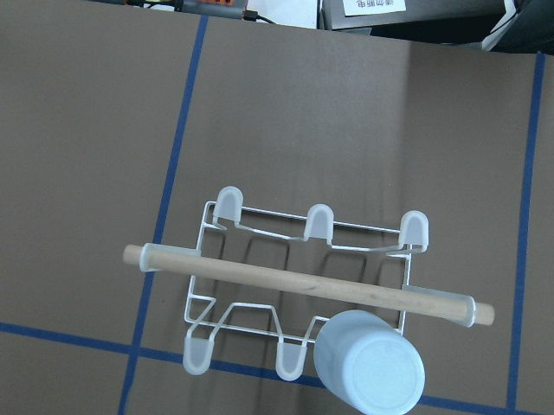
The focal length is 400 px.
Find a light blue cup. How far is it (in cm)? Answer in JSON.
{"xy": [368, 365], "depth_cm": 27.1}
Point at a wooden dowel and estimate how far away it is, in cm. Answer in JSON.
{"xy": [453, 309], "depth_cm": 25.7}
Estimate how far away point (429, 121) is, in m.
0.460
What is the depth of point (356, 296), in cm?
26.3
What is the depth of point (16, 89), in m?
0.483
